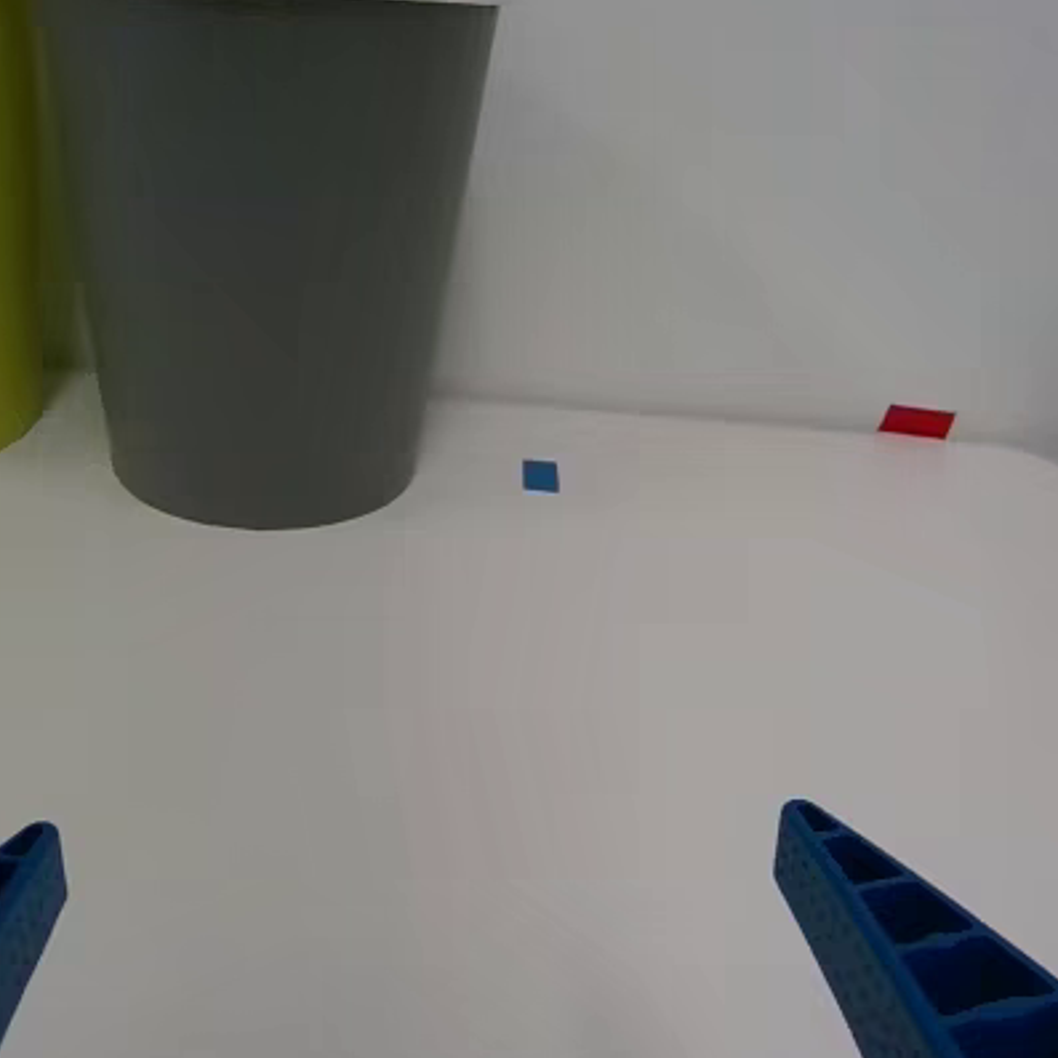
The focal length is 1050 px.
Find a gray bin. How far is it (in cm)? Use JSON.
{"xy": [265, 238], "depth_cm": 42.0}
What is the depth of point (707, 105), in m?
0.58
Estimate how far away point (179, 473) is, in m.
0.49
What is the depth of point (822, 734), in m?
0.39
